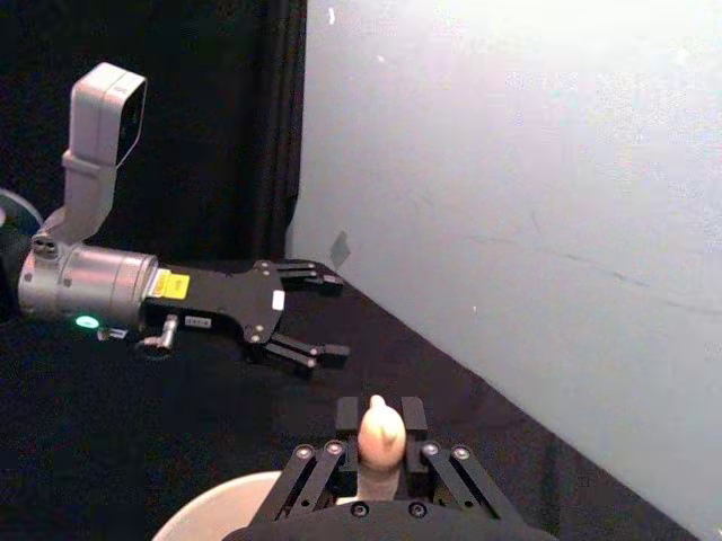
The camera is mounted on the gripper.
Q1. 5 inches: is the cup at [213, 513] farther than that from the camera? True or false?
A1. True

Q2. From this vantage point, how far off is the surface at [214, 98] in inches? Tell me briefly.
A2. The camera is 32.9 inches from the surface at [214, 98].

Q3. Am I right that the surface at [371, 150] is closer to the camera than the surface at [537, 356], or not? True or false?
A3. False

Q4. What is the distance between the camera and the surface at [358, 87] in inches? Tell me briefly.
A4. It's about 29.3 inches away.

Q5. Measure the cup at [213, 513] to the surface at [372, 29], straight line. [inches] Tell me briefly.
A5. Roughly 27.5 inches in a straight line.

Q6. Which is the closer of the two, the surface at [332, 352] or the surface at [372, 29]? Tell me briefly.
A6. Should be the surface at [332, 352].

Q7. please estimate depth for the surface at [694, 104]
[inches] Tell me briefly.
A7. Close to 13.6 inches.

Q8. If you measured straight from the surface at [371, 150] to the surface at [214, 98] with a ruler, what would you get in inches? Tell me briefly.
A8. My estimate is 13.5 inches.

